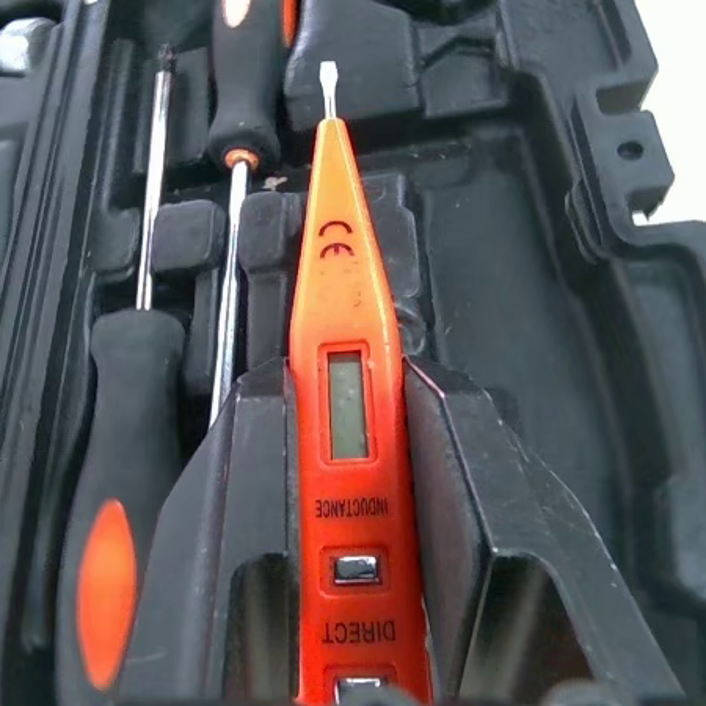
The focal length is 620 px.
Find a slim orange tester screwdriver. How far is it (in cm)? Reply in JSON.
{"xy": [342, 298], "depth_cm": 9.4}
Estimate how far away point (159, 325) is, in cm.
14.1
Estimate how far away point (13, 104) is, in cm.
18.9
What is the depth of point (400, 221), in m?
0.138
